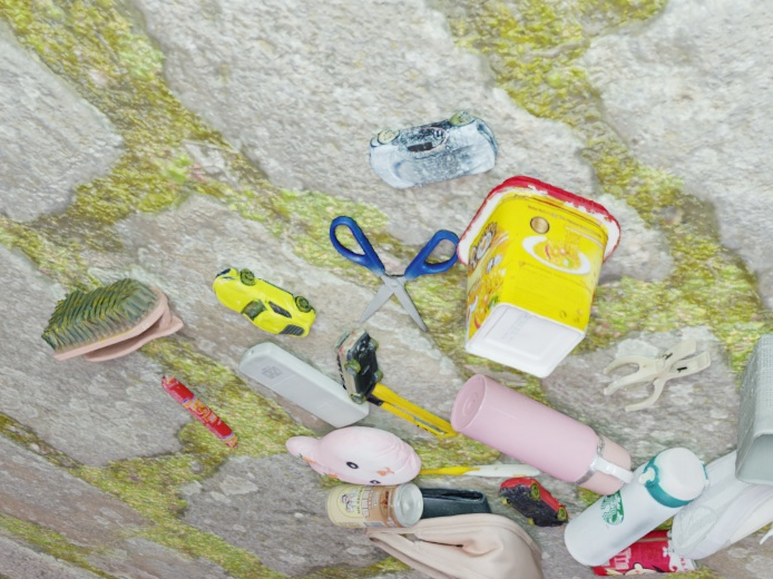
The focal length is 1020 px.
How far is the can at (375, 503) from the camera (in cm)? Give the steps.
Endpoints: (326, 506), (423, 504)
True span ≈ 12.2 cm
Apparent span = sqrt((423 - 326)^2 + (506 - 504)^2) = 97 px
Depth = focal length * true span / apparent span = 1020 * 12.2 / 97 = 128.3 cm
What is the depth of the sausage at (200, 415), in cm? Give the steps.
Endpoints: (162, 377), (237, 443)
True span ≈ 11.8 cm
Apparent span = sqrt((237 - 162)^2 + (443 - 377)^2) = 100 px
Depth = focal length * true span / apparent span = 1020 * 11.8 / 100 = 120.4 cm
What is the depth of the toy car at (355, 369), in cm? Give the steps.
Endpoints: (353, 329), (363, 402)
True span ≈ 7.6 cm
Apparent span = sqrt((363 - 353)^2 + (402 - 329)^2) = 74 px
Depth = focal length * true span / apparent span = 1020 * 7.6 / 74 = 104.8 cm
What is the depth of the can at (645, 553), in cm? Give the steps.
Endpoints: (592, 569), (695, 563)
True span ≈ 13.0 cm
Apparent span = sqrt((695 - 592)^2 + (569 - 563)^2) = 103 px
Depth = focal length * true span / apparent span = 1020 * 13.0 / 103 = 128.7 cm
